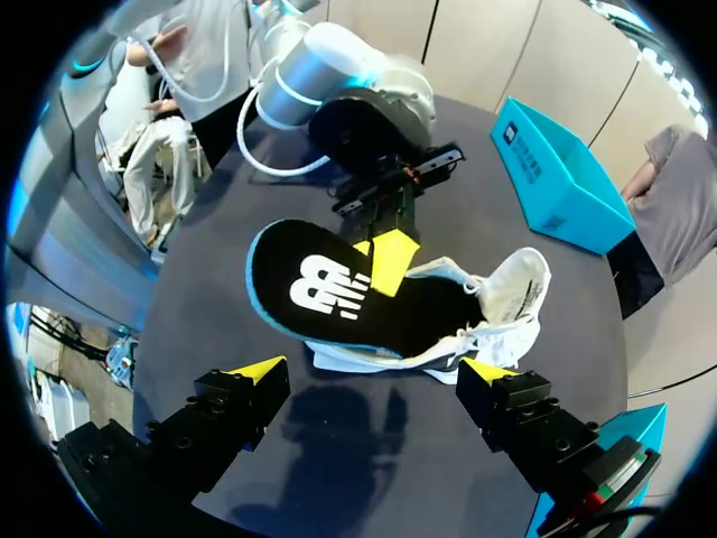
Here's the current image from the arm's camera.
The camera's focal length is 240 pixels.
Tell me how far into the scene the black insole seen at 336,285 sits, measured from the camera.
about 0.126 m
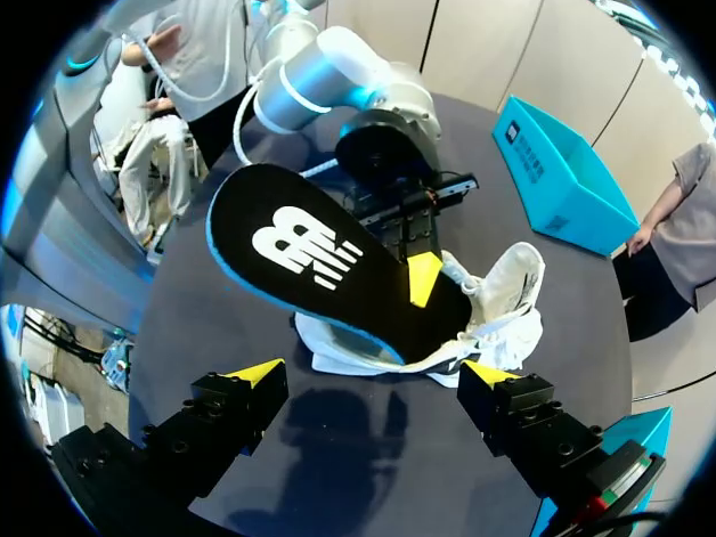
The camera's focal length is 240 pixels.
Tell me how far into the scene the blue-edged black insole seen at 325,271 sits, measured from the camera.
about 0.115 m
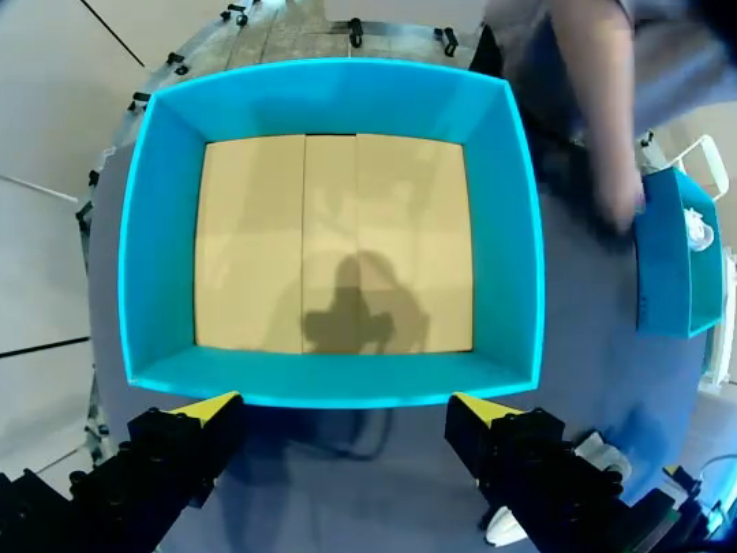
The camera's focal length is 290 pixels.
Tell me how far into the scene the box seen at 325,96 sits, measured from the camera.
about 0.262 m
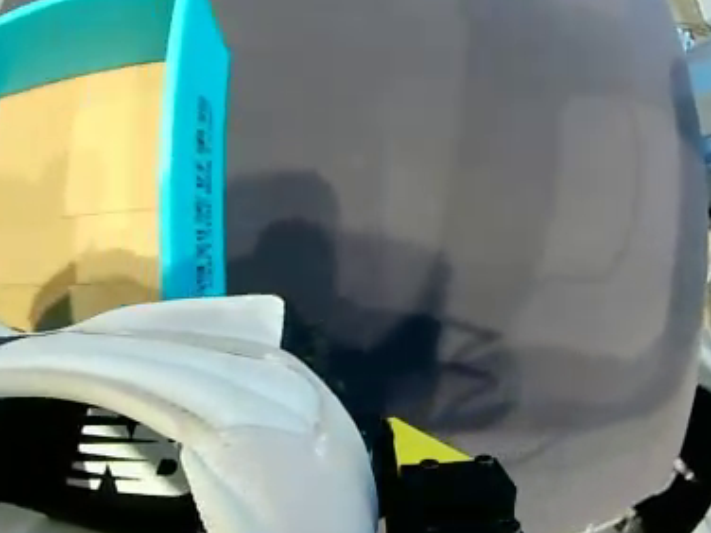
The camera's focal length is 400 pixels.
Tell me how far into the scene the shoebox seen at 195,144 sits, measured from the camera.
about 0.243 m
